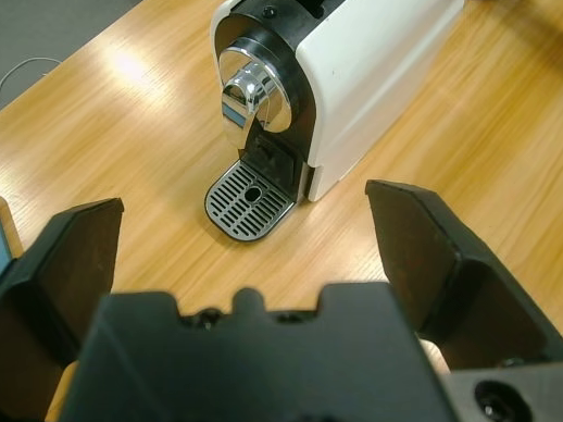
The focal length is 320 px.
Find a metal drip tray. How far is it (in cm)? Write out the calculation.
Position in the image: (245, 203)
Opposite edges: (218, 179), (271, 228)
Apparent span = sqrt((271 - 218)**2 + (228 - 179)**2) = 72 px
Actual span ~ 8.2 cm
Distance = focal length * actual span / apparent span = 320 * 8.2 / 72 = 36.4 cm
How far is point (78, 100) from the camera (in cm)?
45.1
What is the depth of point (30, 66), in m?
1.47
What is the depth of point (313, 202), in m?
0.37
